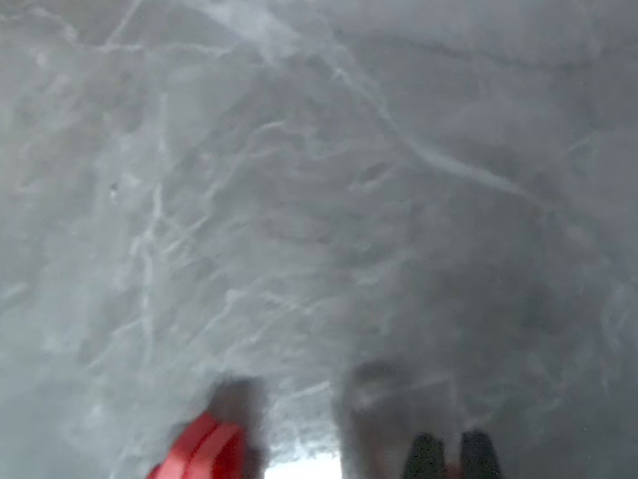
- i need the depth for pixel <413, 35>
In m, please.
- 0.097 m
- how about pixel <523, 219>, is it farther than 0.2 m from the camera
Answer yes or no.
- no
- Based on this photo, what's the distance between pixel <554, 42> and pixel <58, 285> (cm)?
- 10.4 cm
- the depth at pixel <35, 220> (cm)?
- 12.3 cm
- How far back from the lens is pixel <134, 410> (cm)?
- 12.5 cm
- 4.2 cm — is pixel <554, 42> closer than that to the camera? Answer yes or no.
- no
